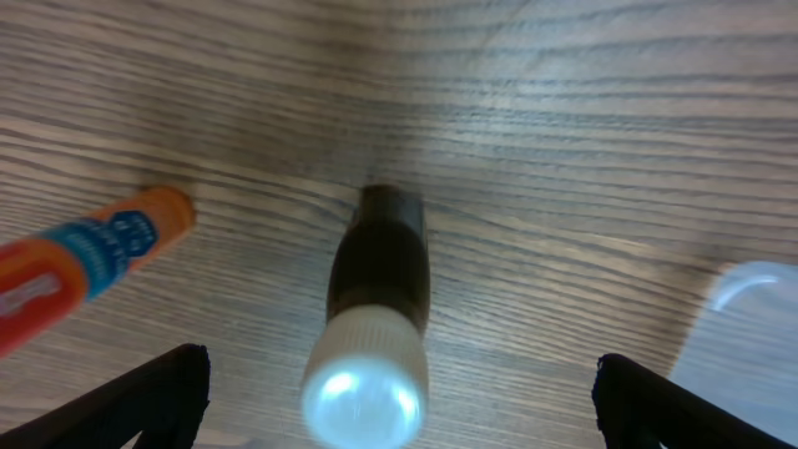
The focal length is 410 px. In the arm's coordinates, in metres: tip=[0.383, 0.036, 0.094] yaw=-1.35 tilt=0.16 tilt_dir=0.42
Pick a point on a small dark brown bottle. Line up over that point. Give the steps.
Small dark brown bottle: pixel (364, 382)
Spot straight below the gripper: (396, 368)
Gap right in the picture ≈ -0.006 m
Gap up in the picture ≈ 0.003 m
Picture right, in the arm's axes = (cos(yaw), sin(yaw)) = (cos(-1.35), sin(-1.35)) = (0.219, -0.976)
Picture up, in the arm's axes = (-sin(yaw), cos(yaw)) = (0.976, 0.219)
Move = gap right × picture right + gap up × picture up = -0.006 × (0.219, -0.976) + 0.003 × (0.976, 0.219) = (0.002, 0.007) m
New position = tip + move = (0.383, 0.036) + (0.002, 0.007) = (0.385, 0.043) m
Distance to move = √(0.002² + 0.007²) = 0.007 m
Lined up before moving (within 0.02 m)? 0.007 < 0.02, so yes
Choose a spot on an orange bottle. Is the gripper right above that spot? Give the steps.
Orange bottle: pixel (62, 266)
Spot straight below the gripper: (396, 368)
Gap right in the picture ≈ -0.104 m
Gap up in the picture ≈ 0.011 m
Picture right, in the arm's axes = (cos(yaw), sin(yaw)) = (cos(-1.35), sin(-1.35)) = (0.219, -0.976)
Picture up, in the arm's axes = (-sin(yaw), cos(yaw)) = (0.976, 0.219)
Move = gap right × picture right + gap up × picture up = -0.104 × (0.219, -0.976) + 0.011 × (0.976, 0.219) = (-0.012, 0.104) m
New position = tip + move = (0.383, 0.036) + (-0.012, 0.104) = (0.371, 0.140) m
Distance to move = √((-0.012)² + 0.104²) = 0.105 m
Lined up (within 0.02 m)? 0.105 ≥ 0.02, so no
